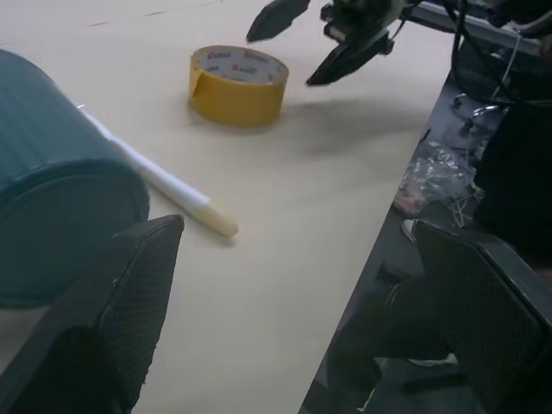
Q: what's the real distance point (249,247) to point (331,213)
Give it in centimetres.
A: 6.2 centimetres
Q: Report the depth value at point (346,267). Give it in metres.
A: 0.187 metres
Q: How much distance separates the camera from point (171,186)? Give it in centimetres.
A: 19.9 centimetres
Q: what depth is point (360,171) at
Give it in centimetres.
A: 25.7 centimetres
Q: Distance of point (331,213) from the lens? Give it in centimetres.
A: 21.7 centimetres
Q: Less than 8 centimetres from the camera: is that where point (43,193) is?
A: nope
